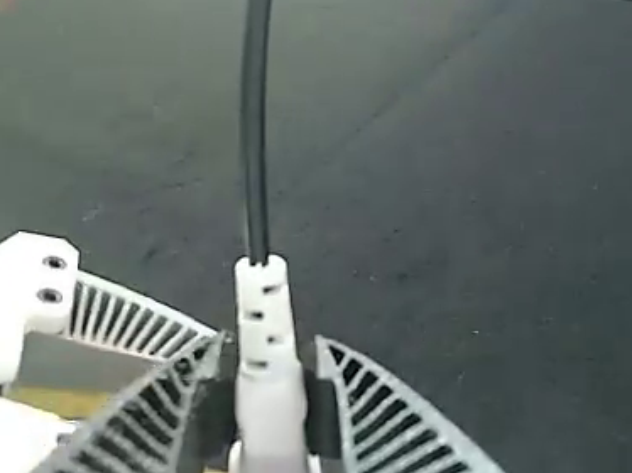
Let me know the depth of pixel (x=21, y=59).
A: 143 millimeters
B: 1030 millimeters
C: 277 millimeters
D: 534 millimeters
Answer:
D: 534 millimeters
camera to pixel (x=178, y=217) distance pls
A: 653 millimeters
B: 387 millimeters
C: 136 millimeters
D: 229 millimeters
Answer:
B: 387 millimeters
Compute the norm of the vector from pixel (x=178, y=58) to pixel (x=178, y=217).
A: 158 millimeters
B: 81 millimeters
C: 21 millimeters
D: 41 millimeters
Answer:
A: 158 millimeters
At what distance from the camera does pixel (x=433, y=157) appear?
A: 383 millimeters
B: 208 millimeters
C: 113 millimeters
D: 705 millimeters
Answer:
A: 383 millimeters
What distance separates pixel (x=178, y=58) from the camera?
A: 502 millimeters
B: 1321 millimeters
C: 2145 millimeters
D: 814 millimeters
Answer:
A: 502 millimeters
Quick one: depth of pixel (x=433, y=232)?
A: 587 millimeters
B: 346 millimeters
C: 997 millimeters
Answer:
B: 346 millimeters
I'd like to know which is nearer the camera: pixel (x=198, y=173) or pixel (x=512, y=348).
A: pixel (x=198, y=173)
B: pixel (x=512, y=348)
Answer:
B: pixel (x=512, y=348)
